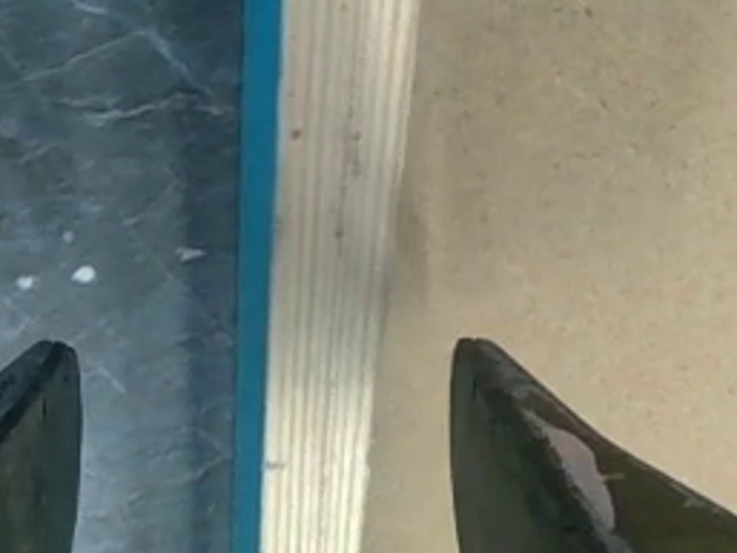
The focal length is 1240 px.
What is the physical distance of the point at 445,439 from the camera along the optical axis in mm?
184

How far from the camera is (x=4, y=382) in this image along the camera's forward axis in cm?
12.3

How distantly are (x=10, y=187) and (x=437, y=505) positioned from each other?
0.274 ft

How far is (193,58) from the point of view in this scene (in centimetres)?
14.2

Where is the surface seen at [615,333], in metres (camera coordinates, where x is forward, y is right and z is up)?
(0.177, 0.034, -0.008)

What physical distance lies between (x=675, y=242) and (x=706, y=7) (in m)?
0.04

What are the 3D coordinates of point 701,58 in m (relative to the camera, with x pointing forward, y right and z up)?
(0.151, 0.040, 0.026)

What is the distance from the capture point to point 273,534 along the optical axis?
0.18 metres

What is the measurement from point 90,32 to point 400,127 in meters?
0.04

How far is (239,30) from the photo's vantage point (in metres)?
0.14

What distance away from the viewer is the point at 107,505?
184 millimetres

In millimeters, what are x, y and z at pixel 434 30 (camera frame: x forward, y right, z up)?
(141, 7, 28)

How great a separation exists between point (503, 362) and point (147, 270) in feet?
0.17

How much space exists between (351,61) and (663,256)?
2.19 inches

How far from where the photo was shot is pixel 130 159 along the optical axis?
0.484 feet

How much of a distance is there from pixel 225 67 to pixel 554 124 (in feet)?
0.13

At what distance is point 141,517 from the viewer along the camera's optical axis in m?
0.19

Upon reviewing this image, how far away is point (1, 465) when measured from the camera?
0.10m
